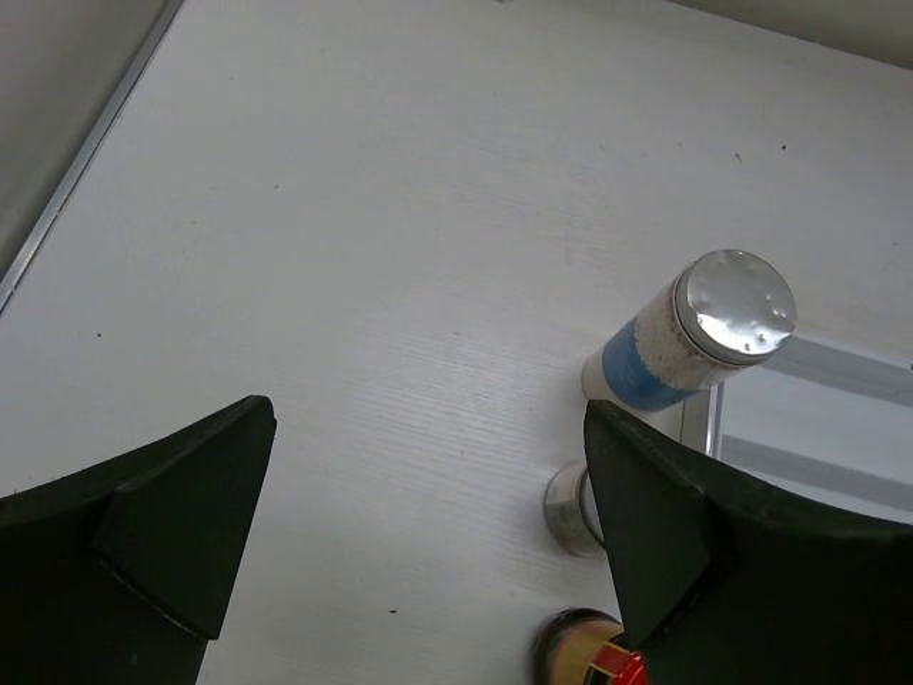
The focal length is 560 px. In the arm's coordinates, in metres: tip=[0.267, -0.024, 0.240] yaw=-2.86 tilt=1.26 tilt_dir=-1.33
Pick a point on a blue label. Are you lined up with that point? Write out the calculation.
Blue label: at (635, 386)
Spot straight below the gripper: (389, 502)
Error right in the image ≈ 0.141 m
Error up in the image ≈ 0.062 m
Image right, in the arm's axes = (cos(yaw), sin(yaw)) = (cos(-2.86), sin(-2.86)) = (-0.961, -0.278)
Image up, in the arm's axes = (-sin(yaw), cos(yaw)) = (0.278, -0.961)
Move = error right × image right + error up × image up = 0.141 × (-0.961, -0.278) + 0.062 × (0.278, -0.961) = (-0.118, -0.099) m
New position = tip + move = (0.267, -0.024) + (-0.118, -0.099) = (0.149, -0.123) m
Length of the move = √((-0.118)² + (-0.099)²) = 0.154 m
Lined up (within 0.02 m)? 0.154 ≥ 0.02, so no
